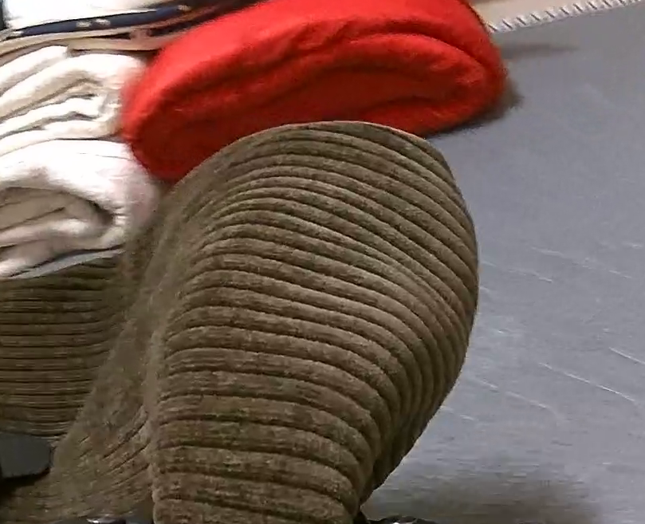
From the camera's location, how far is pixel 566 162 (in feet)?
2.111

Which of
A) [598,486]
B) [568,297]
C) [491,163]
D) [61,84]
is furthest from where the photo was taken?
[61,84]

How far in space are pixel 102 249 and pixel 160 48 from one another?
381mm

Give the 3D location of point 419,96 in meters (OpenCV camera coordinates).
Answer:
(0.138, -0.233, 0.808)

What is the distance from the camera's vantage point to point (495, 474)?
346 mm

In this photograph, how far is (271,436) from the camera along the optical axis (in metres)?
0.104

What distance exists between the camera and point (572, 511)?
0.983 ft

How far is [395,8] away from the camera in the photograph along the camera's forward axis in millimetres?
766

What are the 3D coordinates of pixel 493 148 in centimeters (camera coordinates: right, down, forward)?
(22.3, -15.1, 74.5)

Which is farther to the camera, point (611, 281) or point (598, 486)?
point (611, 281)

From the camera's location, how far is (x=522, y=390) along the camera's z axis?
15.58 inches

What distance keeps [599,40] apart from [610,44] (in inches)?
1.71

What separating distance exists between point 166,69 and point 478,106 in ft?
1.570

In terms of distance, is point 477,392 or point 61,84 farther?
point 61,84

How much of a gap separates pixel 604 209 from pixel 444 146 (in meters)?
0.310

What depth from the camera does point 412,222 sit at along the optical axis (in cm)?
13.5

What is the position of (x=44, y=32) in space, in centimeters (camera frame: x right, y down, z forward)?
(-48.6, -43.7, 94.6)

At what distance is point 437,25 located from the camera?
2.477ft

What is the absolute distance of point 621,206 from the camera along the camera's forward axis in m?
0.531

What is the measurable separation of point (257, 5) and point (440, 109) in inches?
12.84

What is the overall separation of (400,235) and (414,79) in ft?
2.326

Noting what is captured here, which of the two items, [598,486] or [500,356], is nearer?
[598,486]

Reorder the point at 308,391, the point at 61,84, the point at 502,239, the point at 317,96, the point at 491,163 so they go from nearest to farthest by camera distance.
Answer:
the point at 308,391
the point at 502,239
the point at 491,163
the point at 317,96
the point at 61,84
